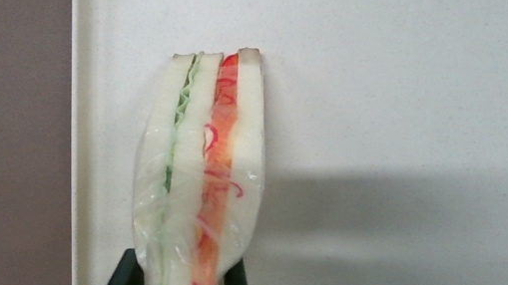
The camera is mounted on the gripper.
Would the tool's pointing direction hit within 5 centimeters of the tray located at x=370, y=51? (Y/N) N
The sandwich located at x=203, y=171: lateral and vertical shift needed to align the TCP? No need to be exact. right by 1 centimeter; up by 5 centimeters
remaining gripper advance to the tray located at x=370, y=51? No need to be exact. 5 centimeters
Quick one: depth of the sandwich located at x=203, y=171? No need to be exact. 14 centimeters
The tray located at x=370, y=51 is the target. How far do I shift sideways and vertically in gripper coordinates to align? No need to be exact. right by 9 centimeters, up by 9 centimeters
